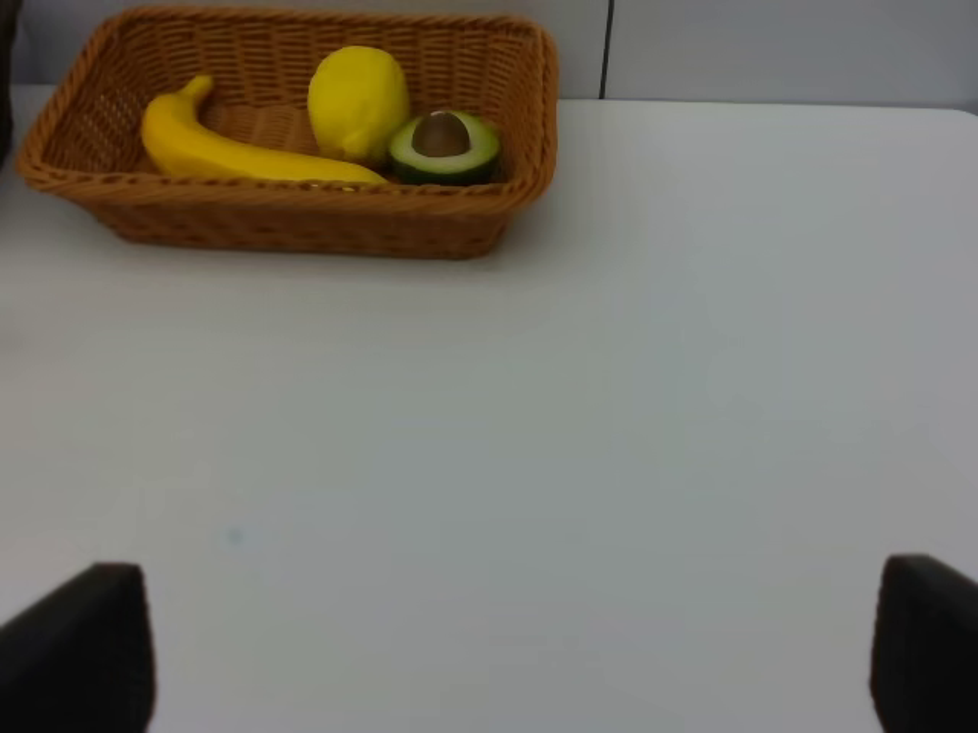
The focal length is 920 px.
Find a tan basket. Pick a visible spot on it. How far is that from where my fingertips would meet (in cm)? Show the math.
Where the fingertips would meet: at (524, 609), depth ≈ 12.0 cm
Tan basket: at (307, 222), depth ≈ 51.7 cm
Forward = object depth − fingertip depth = 51.7 − 12.0 = 39.7 cm
Right of the fingertips ≈ -10.6 cm
Down from the fingertips ≈ -11.5 cm
Distance = √(forward² + right² + down²) = √(39.7² + (-10.6)² + (-11.5)²) = 42.7 cm
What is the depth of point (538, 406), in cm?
47.9
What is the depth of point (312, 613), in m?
0.402
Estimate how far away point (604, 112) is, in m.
0.657
